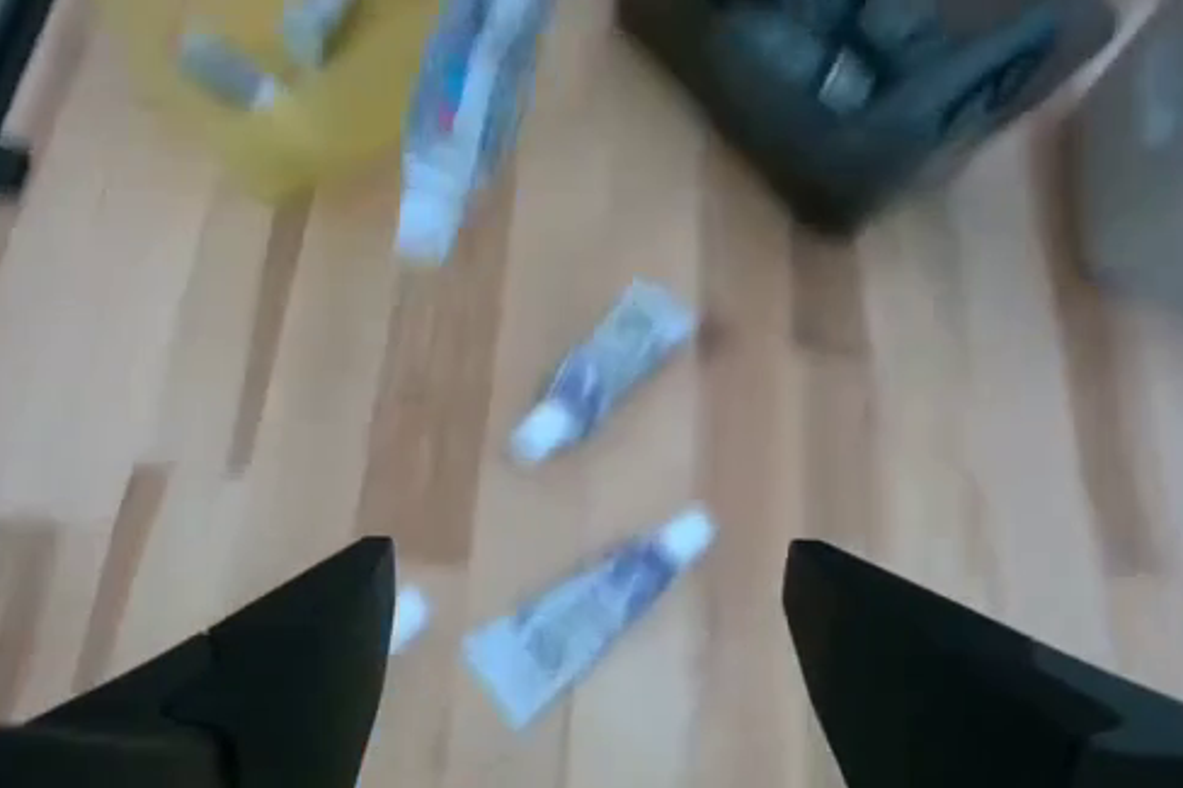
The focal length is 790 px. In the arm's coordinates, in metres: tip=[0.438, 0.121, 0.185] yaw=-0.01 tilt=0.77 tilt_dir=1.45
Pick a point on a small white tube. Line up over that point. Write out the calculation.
Small white tube: pixel (529, 653)
Where the gripper would land: (492, 696)
Gap right in the image ≈ 0.013 m
Gap up in the image ≈ 0.014 m
Image right, in the arm's axes = (cos(yaw), sin(yaw)) = (cos(-0.01), sin(-0.01)) = (1.000, -0.010)
Image up, in the arm's axes = (-sin(yaw), cos(yaw)) = (0.010, 1.000)
Move = gap right * image right + gap up * image up = 0.013 * (1.000, -0.010) + 0.014 * (0.010, 1.000) = (0.013, 0.014) m
Target = tip + move = (0.438, 0.121) + (0.013, 0.014) = (0.451, 0.135) m
Distance to move = sqrt(0.013^2 + 0.014^2) = 0.019 m
Already lined up (within 0.02 m)? 0.019 < 0.02, so yes
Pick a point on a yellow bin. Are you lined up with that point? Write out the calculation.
Yellow bin: pixel (292, 141)
Where the gripper would land: (492, 696)
Gap right in the image ≈ -0.088 m
Gap up in the image ≈ 0.212 m
Image right, in the arm's axes = (cos(yaw), sin(yaw)) = (cos(-0.01), sin(-0.01)) = (1.000, -0.010)
Image up, in the arm's axes = (-sin(yaw), cos(yaw)) = (0.010, 1.000)
Move = gap right * image right + gap up * image up = -0.088 * (1.000, -0.010) + 0.212 * (0.010, 1.000) = (-0.086, 0.213) m
Target = tip + move = (0.438, 0.121) + (-0.086, 0.213) = (0.352, 0.334) m
Distance to move = sqrt((-0.086)^2 + 0.213^2) = 0.230 m
Lined up (within 0.02 m)? 0.230 >= 0.02, so no
